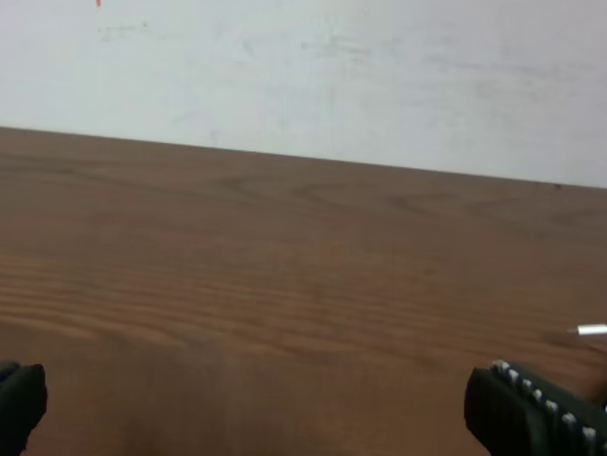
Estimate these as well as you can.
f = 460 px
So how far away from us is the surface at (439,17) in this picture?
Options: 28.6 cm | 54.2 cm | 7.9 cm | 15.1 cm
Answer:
54.2 cm
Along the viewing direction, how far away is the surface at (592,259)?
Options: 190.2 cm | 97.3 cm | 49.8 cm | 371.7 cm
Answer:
49.8 cm
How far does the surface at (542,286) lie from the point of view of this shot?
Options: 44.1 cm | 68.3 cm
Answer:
44.1 cm
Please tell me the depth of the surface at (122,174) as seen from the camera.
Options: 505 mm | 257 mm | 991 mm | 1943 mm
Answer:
505 mm
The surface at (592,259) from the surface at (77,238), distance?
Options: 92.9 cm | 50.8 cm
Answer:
50.8 cm
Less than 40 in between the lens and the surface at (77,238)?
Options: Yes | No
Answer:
Yes
